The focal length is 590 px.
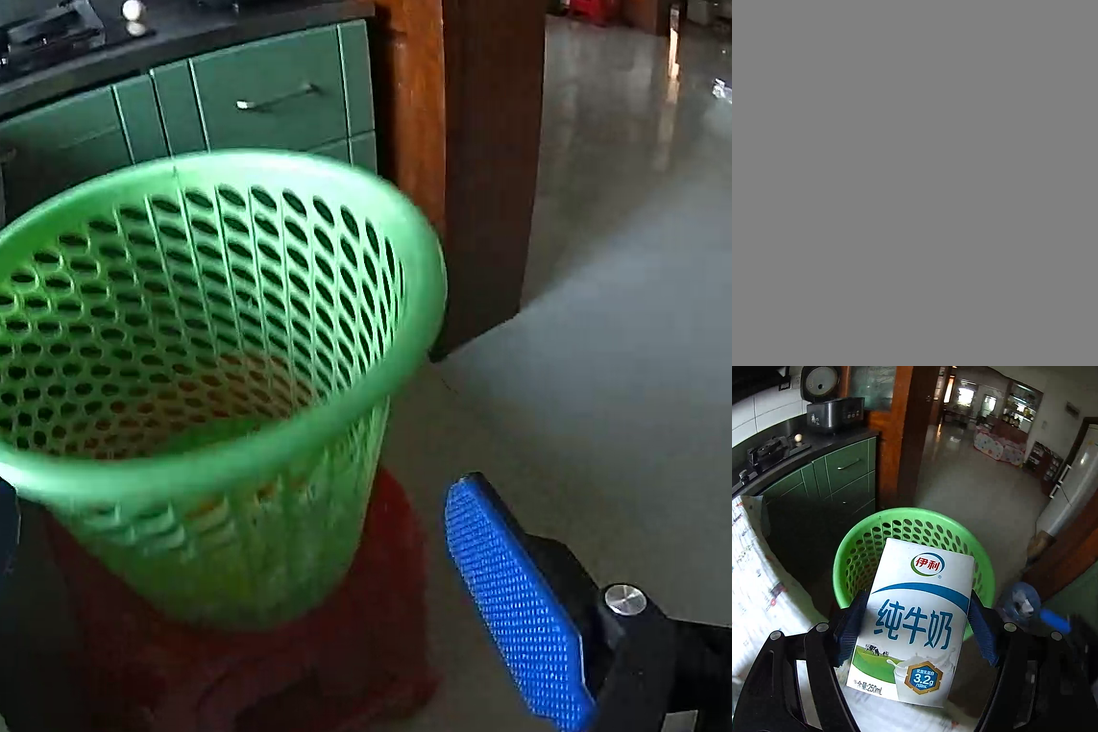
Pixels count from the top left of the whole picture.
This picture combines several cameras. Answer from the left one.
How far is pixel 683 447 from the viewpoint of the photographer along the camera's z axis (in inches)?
44.64

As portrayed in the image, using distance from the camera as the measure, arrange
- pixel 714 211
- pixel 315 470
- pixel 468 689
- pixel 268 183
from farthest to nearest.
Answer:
1. pixel 714 211
2. pixel 468 689
3. pixel 268 183
4. pixel 315 470

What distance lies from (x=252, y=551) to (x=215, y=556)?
0.059 feet

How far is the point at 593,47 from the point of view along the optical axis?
3448mm

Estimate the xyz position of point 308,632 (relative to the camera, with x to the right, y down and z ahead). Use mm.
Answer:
(-35, 205, 423)

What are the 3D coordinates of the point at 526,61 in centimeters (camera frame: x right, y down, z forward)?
(32.8, -54.8, 97.6)

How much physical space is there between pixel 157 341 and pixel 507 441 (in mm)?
874

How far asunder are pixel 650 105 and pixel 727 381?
6.563ft

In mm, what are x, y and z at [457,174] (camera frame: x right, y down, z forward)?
(178, -342, 1036)

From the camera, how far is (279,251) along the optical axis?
39.8cm

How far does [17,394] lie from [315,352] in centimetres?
21.3

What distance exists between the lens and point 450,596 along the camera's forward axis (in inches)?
36.49

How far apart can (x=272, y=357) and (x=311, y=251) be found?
10.6 centimetres

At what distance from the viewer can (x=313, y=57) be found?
2.852ft

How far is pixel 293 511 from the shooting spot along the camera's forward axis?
26.4 cm

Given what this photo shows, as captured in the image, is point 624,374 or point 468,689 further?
point 624,374

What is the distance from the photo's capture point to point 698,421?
118.2 cm

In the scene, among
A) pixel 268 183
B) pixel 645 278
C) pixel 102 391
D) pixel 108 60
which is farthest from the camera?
pixel 645 278

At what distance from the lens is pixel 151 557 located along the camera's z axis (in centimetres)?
26.4

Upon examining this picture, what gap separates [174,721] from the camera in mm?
405

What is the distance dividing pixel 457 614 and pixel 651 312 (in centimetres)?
97.1

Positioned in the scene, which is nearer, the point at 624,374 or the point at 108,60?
the point at 108,60

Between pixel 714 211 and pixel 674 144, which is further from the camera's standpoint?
pixel 674 144
